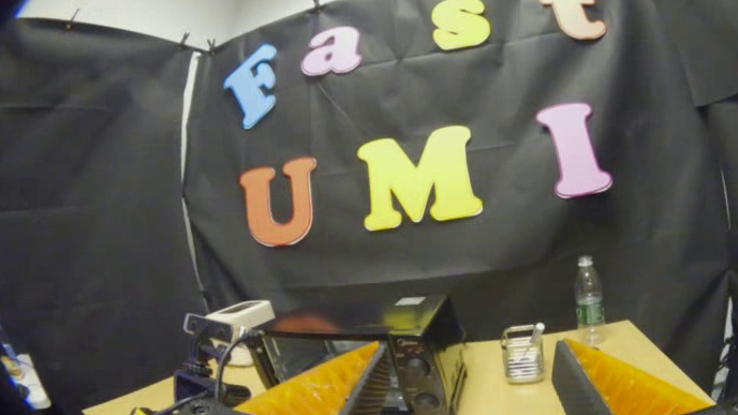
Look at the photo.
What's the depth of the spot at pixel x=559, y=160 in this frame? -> I'd estimate 82.5cm.
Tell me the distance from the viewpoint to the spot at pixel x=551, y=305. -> 79.9cm or so.
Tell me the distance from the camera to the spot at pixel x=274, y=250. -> The depth is 119.7cm.
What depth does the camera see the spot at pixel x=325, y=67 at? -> 122.1cm.
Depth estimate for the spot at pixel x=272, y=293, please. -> 117.6cm or so.
